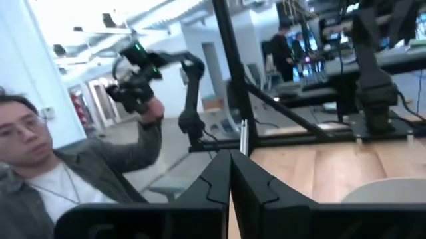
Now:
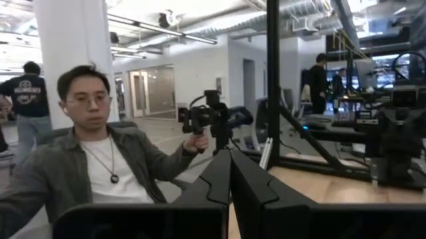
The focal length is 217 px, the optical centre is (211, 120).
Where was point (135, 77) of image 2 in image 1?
[95, 87]
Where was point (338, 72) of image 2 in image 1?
[295, 37]
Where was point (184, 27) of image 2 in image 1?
[133, 23]
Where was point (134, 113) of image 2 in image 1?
[104, 124]
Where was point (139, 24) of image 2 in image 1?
[83, 30]
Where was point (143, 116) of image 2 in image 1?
[115, 124]
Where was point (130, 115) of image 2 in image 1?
[101, 127]
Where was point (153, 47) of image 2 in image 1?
[106, 51]
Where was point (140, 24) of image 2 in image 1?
[84, 29]
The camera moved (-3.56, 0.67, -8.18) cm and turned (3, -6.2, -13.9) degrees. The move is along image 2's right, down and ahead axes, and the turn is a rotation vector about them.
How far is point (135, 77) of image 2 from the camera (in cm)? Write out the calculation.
In image 1: (95, 87)
Lens distortion: small
Without the rotation = (95, 87) rotated by (-3, 6.2, 13.9) degrees = (133, 77)
Shift in x = 133 - 135 = -2 px, too small to triangulate
Depth by eye ≈ 517.0 cm
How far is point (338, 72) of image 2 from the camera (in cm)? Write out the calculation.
In image 1: (295, 37)
Lens distortion: small
Without the rotation = (295, 37) rotated by (-3, 6.2, 13.9) degrees = (339, 72)
Shift in x = 339 - 338 = 1 px, too small to triangulate
Depth by eye ≈ 418.1 cm
